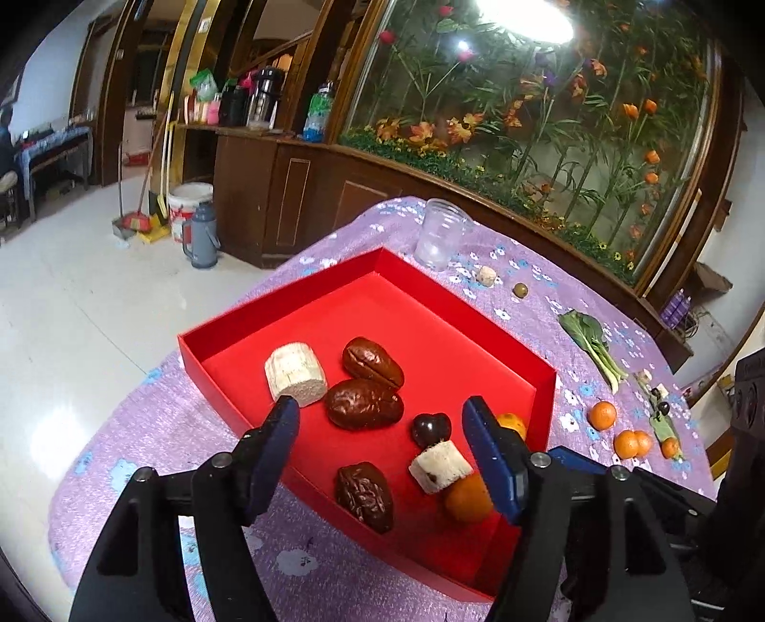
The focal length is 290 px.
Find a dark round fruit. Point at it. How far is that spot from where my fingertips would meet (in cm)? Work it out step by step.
Where the fingertips would meet: at (381, 399), depth ≈ 13.1 cm
Dark round fruit: at (431, 428), depth ≈ 18.1 cm
Forward = object depth − fingertip depth = 18.1 − 13.1 = 5.0 cm
Right of the fingertips ≈ 3.2 cm
Down from the fingertips ≈ 3.5 cm
Total distance = √(forward² + right² + down²) = √(5.0² + 3.2² + 3.5²) = 6.9 cm
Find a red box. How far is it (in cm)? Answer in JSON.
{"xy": [268, 308], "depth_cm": 21.0}
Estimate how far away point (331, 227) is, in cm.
147.6
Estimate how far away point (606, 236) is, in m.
1.15
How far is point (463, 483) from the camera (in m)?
0.15
